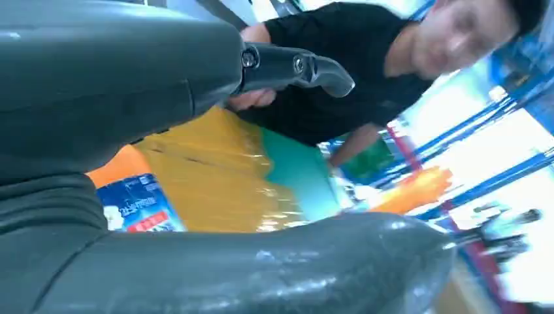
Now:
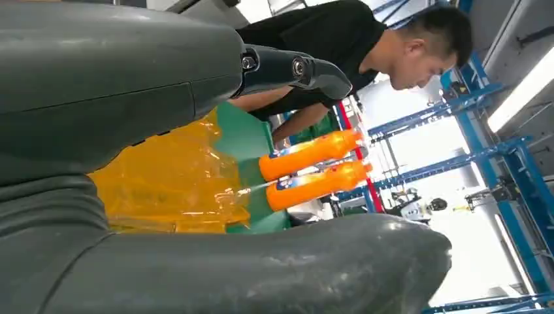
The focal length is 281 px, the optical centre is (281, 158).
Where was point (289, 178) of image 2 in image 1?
[357, 203]
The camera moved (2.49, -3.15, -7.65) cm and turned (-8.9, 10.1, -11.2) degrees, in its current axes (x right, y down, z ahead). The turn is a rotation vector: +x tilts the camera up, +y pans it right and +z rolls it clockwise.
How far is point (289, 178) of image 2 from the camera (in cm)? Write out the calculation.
Match in image 1: (357, 203)
Lens distortion: small
Without the rotation = (357, 203) rotated by (8.9, -10.1, 11.2) degrees = (300, 167)
Shift in x = 300 - 289 = 11 px
Pixels from centre = 300 - 281 = 19 px
Depth = (focal length × move right - pixels from centre × move ahead) / shift = (281 × 2.49 - 19 × (-7.65)) / 11 = (699.69 - (-145.35)) / 11 = 845.04 / 11 = 76.8 cm
